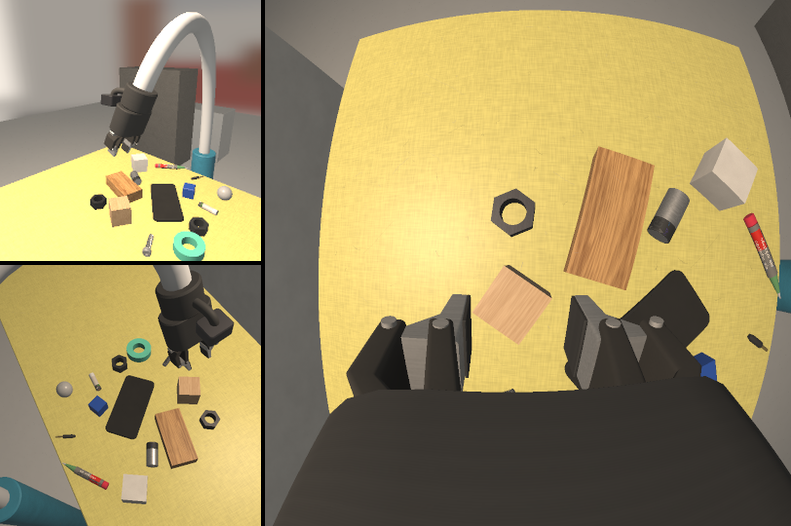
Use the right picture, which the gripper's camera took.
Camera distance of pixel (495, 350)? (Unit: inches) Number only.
11.1
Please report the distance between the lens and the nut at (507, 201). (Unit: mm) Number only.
264
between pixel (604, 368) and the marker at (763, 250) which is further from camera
marker at (763, 250)
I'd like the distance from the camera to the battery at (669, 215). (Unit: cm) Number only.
24.9
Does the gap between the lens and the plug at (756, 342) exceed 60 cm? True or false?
false
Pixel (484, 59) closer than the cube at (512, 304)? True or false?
false
